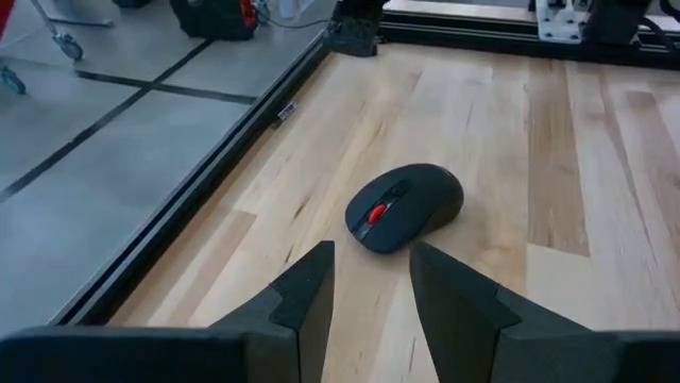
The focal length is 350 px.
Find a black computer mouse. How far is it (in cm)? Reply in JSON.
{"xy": [404, 205], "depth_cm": 26.0}
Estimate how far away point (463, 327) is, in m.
0.07
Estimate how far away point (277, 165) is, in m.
0.35
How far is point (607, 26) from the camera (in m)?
0.42
